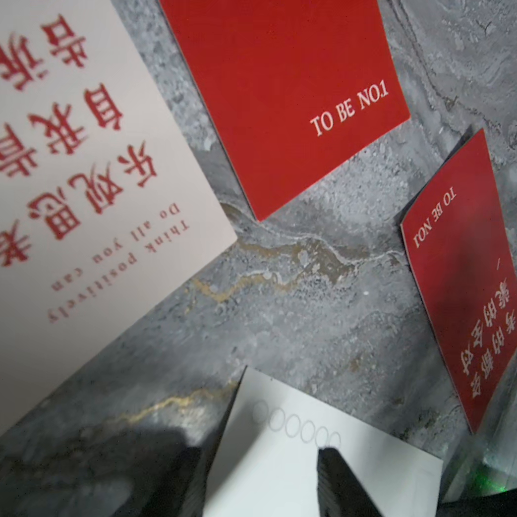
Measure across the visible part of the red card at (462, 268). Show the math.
Physical size ≈ 13.4 cm
Edge pixels: (440, 168), (491, 396)
Apparent size = √((491 − 440)² + (396 − 168)²) = 234 px
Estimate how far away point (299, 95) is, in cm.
10.9
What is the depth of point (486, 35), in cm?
18.2
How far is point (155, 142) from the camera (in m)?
0.083
